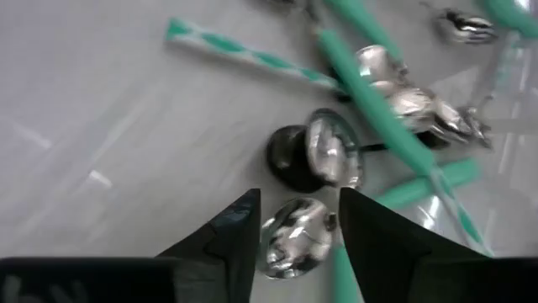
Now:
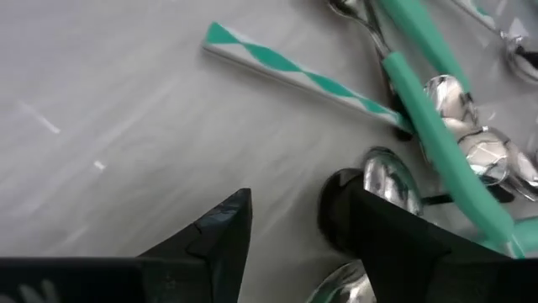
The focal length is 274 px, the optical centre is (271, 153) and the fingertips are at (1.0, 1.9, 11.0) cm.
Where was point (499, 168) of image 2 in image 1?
[427, 119]
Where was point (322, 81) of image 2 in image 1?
[268, 58]
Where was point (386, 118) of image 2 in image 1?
[324, 83]
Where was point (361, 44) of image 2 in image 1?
[301, 25]
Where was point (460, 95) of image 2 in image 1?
[389, 61]
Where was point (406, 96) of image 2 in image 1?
[338, 63]
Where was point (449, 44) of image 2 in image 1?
[381, 17]
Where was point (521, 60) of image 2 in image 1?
[449, 24]
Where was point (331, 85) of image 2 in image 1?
[276, 61]
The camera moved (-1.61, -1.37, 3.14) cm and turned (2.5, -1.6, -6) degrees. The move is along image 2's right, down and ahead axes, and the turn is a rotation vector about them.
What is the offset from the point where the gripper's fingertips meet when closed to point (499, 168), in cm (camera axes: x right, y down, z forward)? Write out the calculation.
Same point in image 1: (427, 119)
Lens distortion: small
Without the rotation = (427, 119) rotated by (-2.5, 1.6, 6) degrees = (439, 148)
Parallax in x = 439 - 499 = -60 px
Pixels from centre = 439 - 271 = 168 px
Depth = (focal length * move right - pixels from centre * move ahead) / parallax = (274 * (-1.61) - 168 * 3.14) / (-60) = (-441.14 - 527.52) / (-60) = -968.66 / (-60) = 16.1 cm
Right of the camera: about 13.6 cm
Down from the camera: about 0.9 cm
From the fingertips = (right, down, depth) - fingertips = (13.6, 0.9, 16.1) - (1.0, 1.9, 11.0) = (12.6, -1.0, 5.1) cm
Between the fingers? no
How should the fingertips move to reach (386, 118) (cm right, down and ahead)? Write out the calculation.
Same point in image 1: (324, 83)
Lens distortion: small
Without the rotation = (324, 83) rotated by (-2.5, 1.6, 6) degrees = (338, 101)
Parallax in x = 338 - 386 = -48 px
Pixels from centre = 338 - 271 = 67 px
Depth = (focal length * move right - pixels from centre * move ahead) / parallax = (274 * (-1.61) - 67 * 3.14) / (-48) = (-441.14 - 210.38) / (-48) = -651.52 / (-48) = 13.6 cm
Right of the camera = (x - centre x) * depth / focal length = (386 - 271) * 13.6 / 274 = 5.7 cm
Down from the camera = (y - centre y) * depth / focal length = (118 - 153) * 13.6 / 274 = -1.7 cm
From the fingertips = (right, down, depth) - fingertips = (5.7, -1.7, 13.6) - (1.0, 1.9, 11.0) = (4.7, -3.6, 2.6) cm
Between the fingers? no
